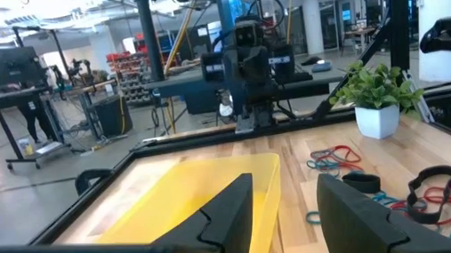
Q: Work out how far left or right the translucent yellow bin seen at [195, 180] is from the claw.
a) 10.3 centimetres to the left b) 10.3 centimetres to the right
A: a
Q: Tell me how much farther the gripper must advance to line up with the translucent yellow bin.
a) 18.9 centimetres b) 26.9 centimetres c) 9.3 centimetres d) 13.2 centimetres
A: b
